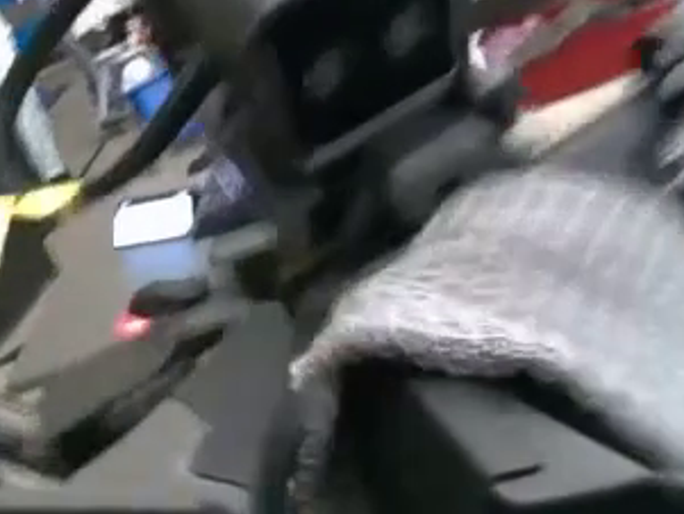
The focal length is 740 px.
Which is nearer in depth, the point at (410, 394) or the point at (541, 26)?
point at (410, 394)
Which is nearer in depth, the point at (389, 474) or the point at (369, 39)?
point at (389, 474)
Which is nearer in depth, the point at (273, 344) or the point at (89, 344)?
point at (273, 344)
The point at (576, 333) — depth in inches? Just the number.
3.4
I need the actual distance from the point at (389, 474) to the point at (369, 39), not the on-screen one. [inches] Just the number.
3.6
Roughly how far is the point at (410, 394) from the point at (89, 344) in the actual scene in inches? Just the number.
39.3
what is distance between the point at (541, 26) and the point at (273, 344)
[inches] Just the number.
133.6
